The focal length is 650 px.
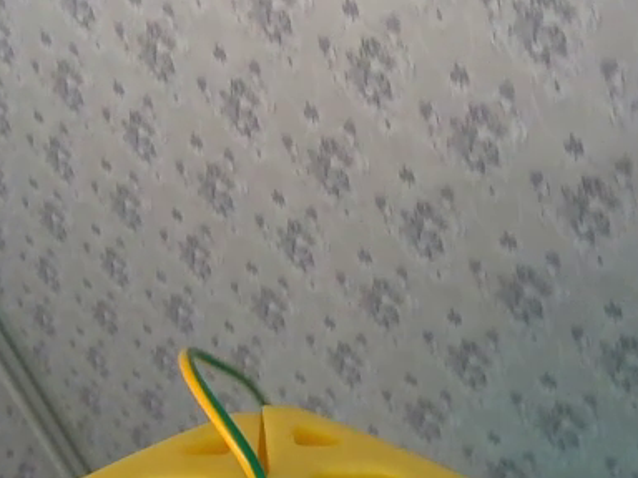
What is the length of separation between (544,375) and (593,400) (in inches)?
1.57

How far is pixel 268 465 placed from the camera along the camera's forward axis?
75mm

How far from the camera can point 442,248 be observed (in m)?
0.513

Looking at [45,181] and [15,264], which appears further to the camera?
[15,264]

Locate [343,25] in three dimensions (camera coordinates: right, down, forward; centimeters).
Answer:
(1.7, -15.0, 45.1)

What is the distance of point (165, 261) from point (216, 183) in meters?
0.124

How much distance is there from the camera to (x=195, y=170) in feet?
1.874

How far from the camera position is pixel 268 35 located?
476 mm

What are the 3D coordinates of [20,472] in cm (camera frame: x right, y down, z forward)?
(-40.0, 31.4, 85.1)

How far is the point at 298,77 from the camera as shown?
0.484 meters

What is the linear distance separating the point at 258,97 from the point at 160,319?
0.303 metres

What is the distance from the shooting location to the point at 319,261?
0.568 m

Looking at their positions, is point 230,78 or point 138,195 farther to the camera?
point 138,195

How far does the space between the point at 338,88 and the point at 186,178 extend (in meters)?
0.178

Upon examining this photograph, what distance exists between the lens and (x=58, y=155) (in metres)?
0.630

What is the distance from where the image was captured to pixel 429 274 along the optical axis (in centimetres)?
53.1

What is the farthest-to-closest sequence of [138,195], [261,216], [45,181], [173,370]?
[173,370], [45,181], [138,195], [261,216]

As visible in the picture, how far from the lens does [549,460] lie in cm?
58.1

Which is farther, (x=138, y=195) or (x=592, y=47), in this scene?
(x=138, y=195)

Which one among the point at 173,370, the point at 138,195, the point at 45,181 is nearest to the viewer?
the point at 138,195

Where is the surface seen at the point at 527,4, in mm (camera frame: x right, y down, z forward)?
(127, -144, 400)

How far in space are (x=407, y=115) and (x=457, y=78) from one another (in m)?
0.044

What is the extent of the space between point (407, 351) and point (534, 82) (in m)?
0.260
